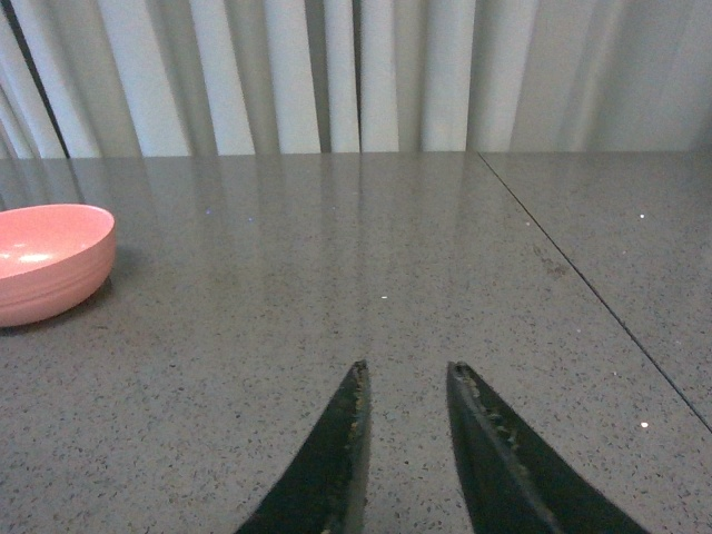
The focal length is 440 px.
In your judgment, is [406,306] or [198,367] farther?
[406,306]

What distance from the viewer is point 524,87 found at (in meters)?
0.703

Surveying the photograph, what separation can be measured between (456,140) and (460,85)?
0.283 feet

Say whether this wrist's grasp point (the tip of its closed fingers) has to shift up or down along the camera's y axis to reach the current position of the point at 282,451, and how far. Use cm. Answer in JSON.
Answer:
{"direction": "down", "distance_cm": 7.1}

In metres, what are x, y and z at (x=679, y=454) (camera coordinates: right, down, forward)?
(0.167, 0.094, 0.227)

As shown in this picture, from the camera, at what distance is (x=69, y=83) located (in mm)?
686

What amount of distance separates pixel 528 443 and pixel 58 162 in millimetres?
834

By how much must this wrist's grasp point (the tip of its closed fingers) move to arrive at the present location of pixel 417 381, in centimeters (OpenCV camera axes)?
(3.0, 4.5, 17.4)

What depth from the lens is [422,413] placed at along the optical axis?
0.252 meters

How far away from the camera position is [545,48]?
2.216 feet

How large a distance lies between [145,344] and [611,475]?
0.958 ft

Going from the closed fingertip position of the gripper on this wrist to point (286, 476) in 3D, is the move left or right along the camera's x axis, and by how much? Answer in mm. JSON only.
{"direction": "left", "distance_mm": 18}

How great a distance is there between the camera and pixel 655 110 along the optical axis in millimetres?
713

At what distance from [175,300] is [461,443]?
31.4 cm

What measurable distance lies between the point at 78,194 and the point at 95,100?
0.758ft

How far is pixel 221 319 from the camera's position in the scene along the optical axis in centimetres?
33.1

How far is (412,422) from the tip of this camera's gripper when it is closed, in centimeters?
16.1

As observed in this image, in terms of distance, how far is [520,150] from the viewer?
2.477 feet

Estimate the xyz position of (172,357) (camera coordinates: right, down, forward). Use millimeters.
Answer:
(-123, 57, 295)

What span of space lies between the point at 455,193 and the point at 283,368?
359mm

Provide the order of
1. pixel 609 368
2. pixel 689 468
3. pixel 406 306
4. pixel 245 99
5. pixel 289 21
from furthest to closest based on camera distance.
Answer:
pixel 245 99
pixel 289 21
pixel 406 306
pixel 609 368
pixel 689 468

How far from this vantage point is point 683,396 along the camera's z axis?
0.261m

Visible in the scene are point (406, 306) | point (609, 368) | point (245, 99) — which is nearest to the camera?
point (609, 368)

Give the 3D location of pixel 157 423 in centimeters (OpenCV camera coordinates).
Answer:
(-11.2, 8.5, 24.7)

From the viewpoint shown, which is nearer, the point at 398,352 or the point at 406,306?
the point at 398,352

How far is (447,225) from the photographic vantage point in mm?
473

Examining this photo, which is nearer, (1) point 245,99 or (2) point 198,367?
(2) point 198,367
